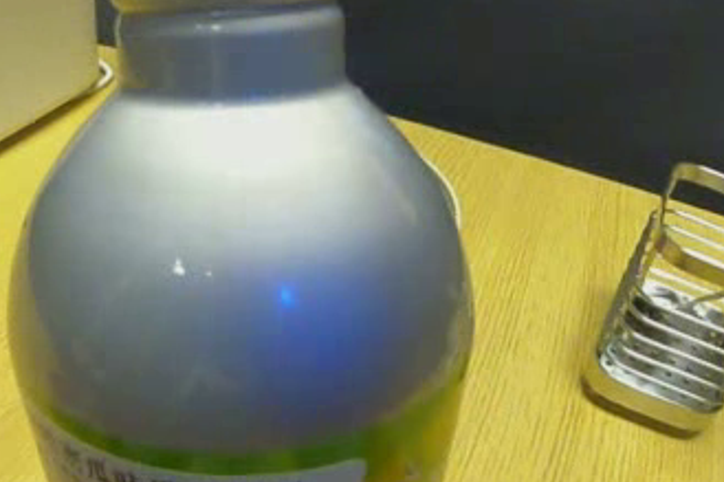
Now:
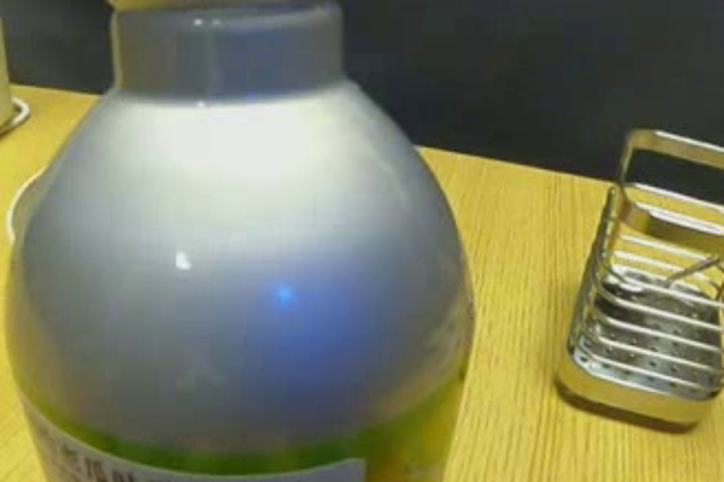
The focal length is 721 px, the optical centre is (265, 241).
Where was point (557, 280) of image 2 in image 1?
[595, 286]
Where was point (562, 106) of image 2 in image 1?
[625, 114]
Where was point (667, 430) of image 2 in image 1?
[673, 434]
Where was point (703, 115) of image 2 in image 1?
out of view
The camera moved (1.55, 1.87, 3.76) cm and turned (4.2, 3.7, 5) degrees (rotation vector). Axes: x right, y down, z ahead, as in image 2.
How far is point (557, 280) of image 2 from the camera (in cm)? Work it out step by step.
Same point in image 1: (595, 286)
Lens distortion: too large to triangulate
Estimated depth ≈ 33.4 cm
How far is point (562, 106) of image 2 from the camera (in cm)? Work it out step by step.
Same point in image 1: (625, 114)
Lens distortion: too large to triangulate
Estimated depth ≈ 57.1 cm
